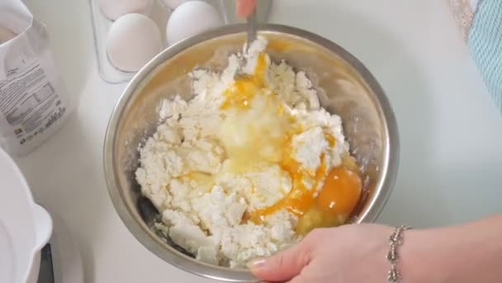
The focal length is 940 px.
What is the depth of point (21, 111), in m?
0.68
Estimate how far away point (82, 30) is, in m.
0.79
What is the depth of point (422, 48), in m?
0.77
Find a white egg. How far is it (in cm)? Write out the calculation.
Location: (133, 42)
Edges: (116, 67), (149, 18)
Span in the image = √((149 − 116)² + (67 − 18)²) = 59 px
Actual span ≈ 4.6 cm
Depth = focal length × actual span ÷ span in the image = 940 × 4.6 ÷ 59 = 73.3 cm
